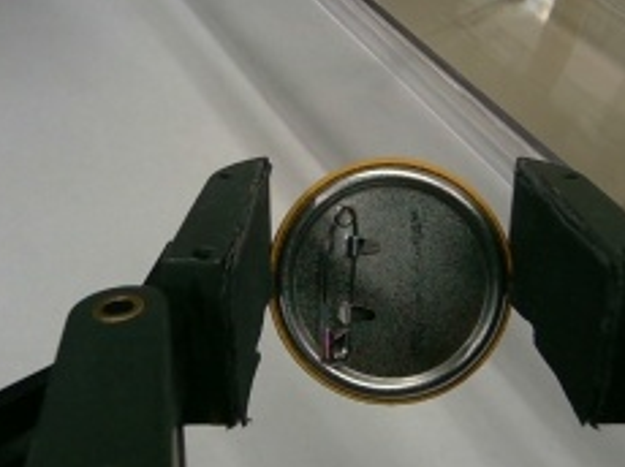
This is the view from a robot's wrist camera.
**I'm about to grab the round silver pin badge at (392, 259). How wide is it?**
3.4 cm

**How far into the scene is the round silver pin badge at (392, 259), counting from the camera?**
8.7 cm

